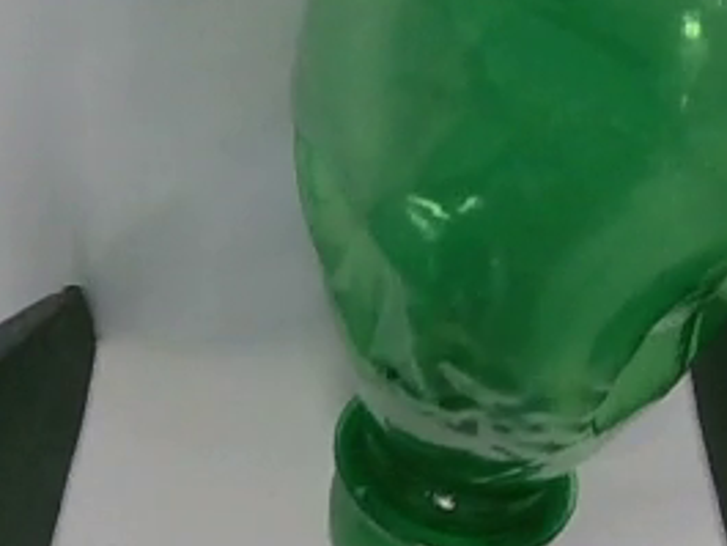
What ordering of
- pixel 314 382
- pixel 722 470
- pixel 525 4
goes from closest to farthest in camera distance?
1. pixel 525 4
2. pixel 722 470
3. pixel 314 382

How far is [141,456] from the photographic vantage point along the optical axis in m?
0.164

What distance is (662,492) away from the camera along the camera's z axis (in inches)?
6.52

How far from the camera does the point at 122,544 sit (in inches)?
6.72

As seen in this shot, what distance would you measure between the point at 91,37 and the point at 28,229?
0.029 meters

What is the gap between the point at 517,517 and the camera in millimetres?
140

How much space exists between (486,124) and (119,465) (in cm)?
8.9

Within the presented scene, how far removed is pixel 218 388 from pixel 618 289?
2.80 inches

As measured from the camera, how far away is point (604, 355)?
0.111m

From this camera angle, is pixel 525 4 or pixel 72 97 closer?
pixel 525 4

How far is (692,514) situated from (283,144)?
8.6 cm

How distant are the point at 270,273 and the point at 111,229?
0.074 ft

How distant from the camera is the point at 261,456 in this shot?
0.164 meters

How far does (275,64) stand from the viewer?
13.9 cm

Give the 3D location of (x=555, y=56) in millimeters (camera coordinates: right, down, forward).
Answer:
(19, -21, 102)

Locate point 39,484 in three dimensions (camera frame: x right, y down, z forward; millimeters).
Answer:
(-40, 26, 135)

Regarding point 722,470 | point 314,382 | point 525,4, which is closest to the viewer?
point 525,4

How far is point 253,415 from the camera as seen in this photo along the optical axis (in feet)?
0.528

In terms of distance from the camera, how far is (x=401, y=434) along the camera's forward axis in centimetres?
13.3

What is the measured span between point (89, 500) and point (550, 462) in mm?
76

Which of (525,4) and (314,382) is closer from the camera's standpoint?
(525,4)

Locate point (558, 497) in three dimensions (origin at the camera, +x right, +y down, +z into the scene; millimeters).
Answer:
(26, 29, 143)
